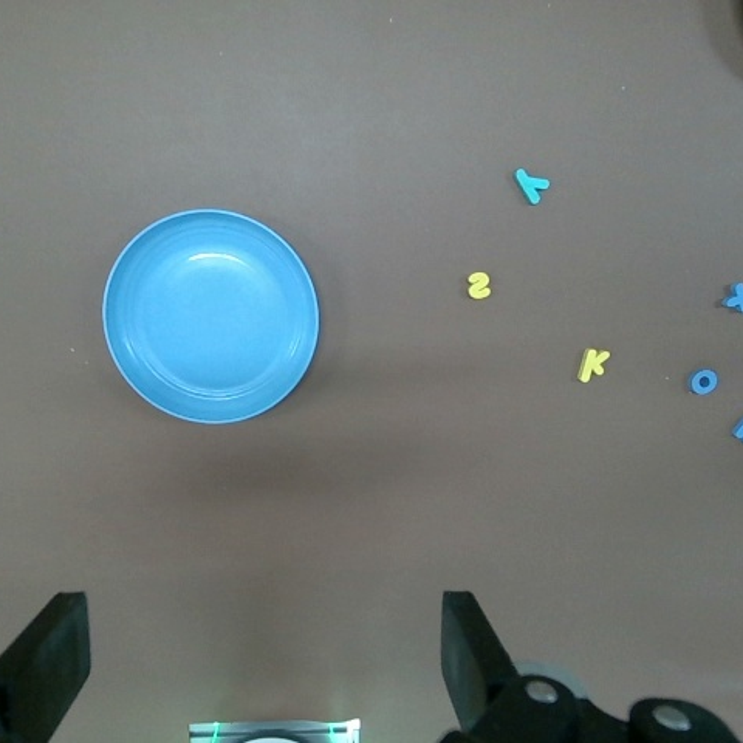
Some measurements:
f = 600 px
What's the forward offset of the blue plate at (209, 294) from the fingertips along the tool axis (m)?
About 0.409 meters

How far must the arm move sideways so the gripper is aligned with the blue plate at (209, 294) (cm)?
Left: 8.0 centimeters

